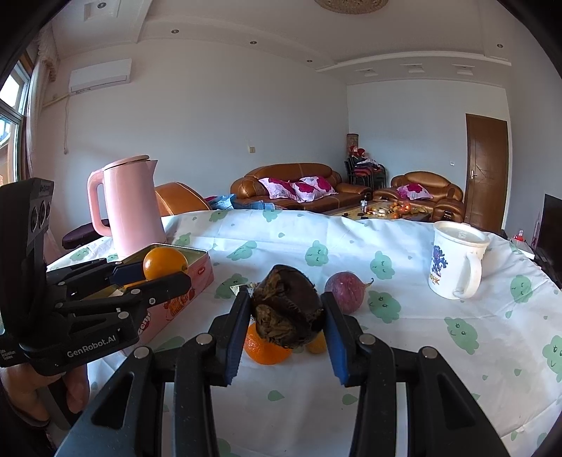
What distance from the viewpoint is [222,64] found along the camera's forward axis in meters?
2.165

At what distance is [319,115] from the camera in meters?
3.534

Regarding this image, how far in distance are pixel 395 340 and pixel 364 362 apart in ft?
0.564

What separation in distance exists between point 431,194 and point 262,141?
2.785 m

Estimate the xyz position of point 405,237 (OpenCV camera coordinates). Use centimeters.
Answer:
(22.9, -0.9, 36.0)

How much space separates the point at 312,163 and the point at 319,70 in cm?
203.8

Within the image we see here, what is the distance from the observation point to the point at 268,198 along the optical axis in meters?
2.457

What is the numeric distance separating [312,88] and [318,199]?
2.380m

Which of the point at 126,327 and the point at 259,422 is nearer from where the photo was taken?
the point at 126,327

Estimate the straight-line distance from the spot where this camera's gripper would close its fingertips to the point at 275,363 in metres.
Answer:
0.085

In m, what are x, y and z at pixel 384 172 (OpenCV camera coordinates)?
(1.994, -1.379, 3.782)

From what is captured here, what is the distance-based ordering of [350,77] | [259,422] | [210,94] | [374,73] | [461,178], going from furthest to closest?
[350,77]
[374,73]
[461,178]
[210,94]
[259,422]

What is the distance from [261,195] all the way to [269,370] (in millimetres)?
2501

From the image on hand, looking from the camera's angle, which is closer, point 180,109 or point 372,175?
point 180,109

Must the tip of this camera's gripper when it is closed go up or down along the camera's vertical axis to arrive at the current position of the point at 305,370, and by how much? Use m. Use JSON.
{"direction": "down", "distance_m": 0.083}

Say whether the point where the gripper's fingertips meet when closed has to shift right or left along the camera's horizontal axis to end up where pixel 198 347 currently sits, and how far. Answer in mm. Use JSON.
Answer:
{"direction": "left", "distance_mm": 32}

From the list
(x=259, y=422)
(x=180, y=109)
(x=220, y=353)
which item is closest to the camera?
(x=220, y=353)

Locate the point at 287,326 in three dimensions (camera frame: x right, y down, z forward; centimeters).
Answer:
(0.2, 4.0, 9.8)

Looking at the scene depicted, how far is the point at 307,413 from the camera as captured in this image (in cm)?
13.1

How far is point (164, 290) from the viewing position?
0.441 ft

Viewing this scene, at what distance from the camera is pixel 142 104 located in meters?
1.727

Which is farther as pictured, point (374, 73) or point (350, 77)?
point (350, 77)

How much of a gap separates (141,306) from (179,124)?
2.757 metres

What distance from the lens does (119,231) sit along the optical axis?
1.251 feet

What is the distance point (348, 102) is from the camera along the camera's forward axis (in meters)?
3.932

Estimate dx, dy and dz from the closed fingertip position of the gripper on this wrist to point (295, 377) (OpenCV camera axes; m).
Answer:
(0.009, 0.086, 0.039)

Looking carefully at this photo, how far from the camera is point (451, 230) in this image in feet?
0.839
